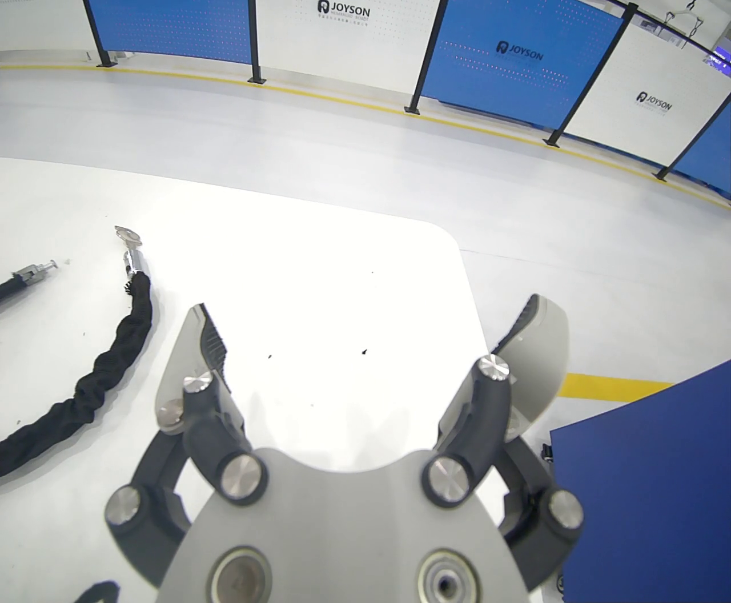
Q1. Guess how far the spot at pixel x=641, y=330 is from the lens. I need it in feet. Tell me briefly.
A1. Seen from the camera, the spot at pixel x=641, y=330 lies at a depth of 4.1ft.

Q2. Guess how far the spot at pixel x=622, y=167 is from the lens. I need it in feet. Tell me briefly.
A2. Seen from the camera, the spot at pixel x=622, y=167 lies at a depth of 8.5ft.

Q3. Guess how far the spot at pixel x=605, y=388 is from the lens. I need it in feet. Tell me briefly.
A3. Seen from the camera, the spot at pixel x=605, y=388 lies at a depth of 3.4ft.

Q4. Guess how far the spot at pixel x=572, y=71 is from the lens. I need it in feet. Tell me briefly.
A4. Seen from the camera, the spot at pixel x=572, y=71 lies at a depth of 6.8ft.

